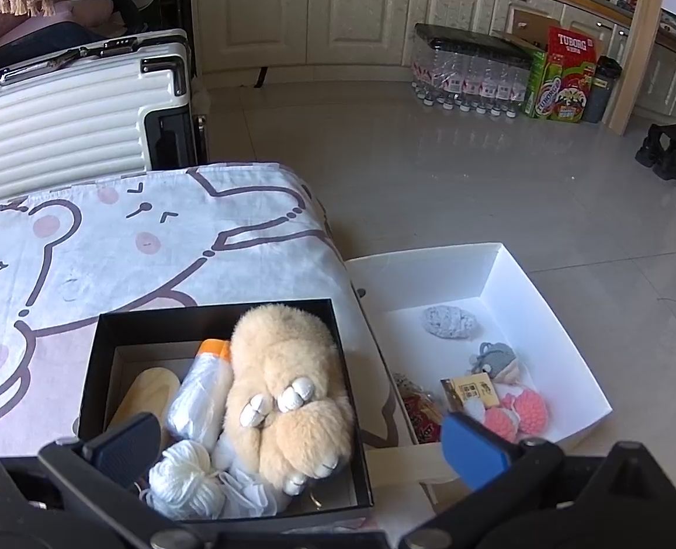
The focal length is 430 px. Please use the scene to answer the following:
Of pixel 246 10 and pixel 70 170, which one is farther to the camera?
pixel 246 10

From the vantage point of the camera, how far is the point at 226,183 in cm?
59.2

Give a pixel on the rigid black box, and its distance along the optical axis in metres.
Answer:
(212, 313), 0.348 metres

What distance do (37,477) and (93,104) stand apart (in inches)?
23.25

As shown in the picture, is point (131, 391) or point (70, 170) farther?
point (70, 170)

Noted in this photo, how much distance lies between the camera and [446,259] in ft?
2.08

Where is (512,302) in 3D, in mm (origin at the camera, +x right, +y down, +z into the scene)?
(265, 38, 623)

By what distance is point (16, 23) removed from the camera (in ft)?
1.86

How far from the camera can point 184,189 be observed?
0.57 m

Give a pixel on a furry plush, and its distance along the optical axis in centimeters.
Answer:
(290, 400), 27.6 centimeters

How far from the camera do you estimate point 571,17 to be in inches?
54.88

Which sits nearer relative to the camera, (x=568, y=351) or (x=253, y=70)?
(x=568, y=351)

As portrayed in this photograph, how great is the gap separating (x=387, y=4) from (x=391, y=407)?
1.37 metres

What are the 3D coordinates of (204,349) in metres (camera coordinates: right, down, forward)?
(-0.111, 0.062, 0.347)

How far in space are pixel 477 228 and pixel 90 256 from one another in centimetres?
71.5

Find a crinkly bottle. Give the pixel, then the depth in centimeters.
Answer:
(205,393), 31.3 centimeters

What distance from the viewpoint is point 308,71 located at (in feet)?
4.53

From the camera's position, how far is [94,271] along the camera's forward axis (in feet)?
1.49

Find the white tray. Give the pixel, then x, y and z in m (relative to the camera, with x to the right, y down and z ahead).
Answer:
(553, 323), at (0.294, 0.061, 0.536)

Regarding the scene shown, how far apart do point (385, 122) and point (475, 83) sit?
372 mm

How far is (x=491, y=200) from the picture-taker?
3.137 feet
